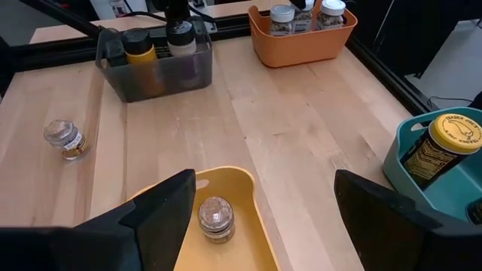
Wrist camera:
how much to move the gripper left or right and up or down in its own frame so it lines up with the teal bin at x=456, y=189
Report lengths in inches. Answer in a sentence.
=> The sideways and vertical offset from the gripper's axis to the teal bin at x=456, y=189 is 11.3 inches to the right and 5.2 inches down.
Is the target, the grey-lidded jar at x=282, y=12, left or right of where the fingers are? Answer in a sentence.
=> To center on the grey-lidded jar at x=282, y=12, the arm must translate right.
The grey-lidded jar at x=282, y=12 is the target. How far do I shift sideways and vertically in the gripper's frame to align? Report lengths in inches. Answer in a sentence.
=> In the gripper's own frame, pointing the fingers straight at the grey-lidded jar at x=282, y=12 calls for a shift of 2.4 inches to the right and 4.4 inches up.
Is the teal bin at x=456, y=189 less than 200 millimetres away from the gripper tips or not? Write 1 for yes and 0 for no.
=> 0
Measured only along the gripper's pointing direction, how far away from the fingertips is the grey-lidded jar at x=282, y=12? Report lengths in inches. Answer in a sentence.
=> Projected onto the approach axis, the distance from the fingertips to the grey-lidded jar at x=282, y=12 comes to 15.8 inches.
